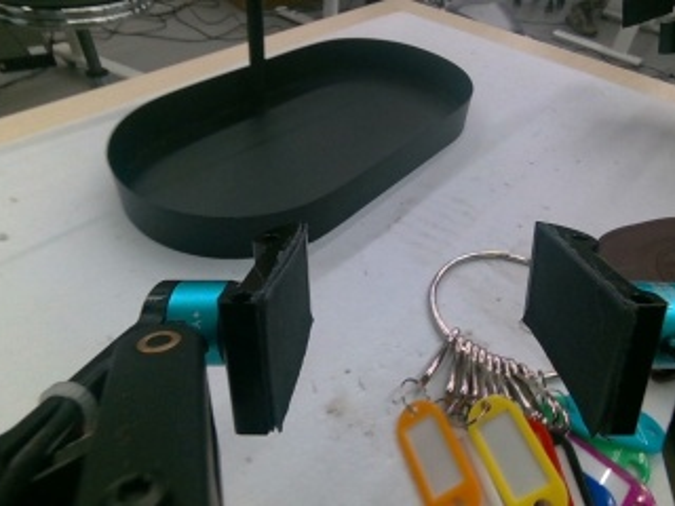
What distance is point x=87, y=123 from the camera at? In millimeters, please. About 349 millimeters from the camera.
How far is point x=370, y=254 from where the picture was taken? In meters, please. I'd estimate 0.261 meters.
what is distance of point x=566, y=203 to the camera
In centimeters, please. The depth is 30.6 centimeters.
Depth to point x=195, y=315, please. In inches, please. Maybe 3.3 inches.
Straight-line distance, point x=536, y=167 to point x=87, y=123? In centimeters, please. ~33.6 centimeters
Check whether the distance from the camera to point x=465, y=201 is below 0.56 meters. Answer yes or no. Yes
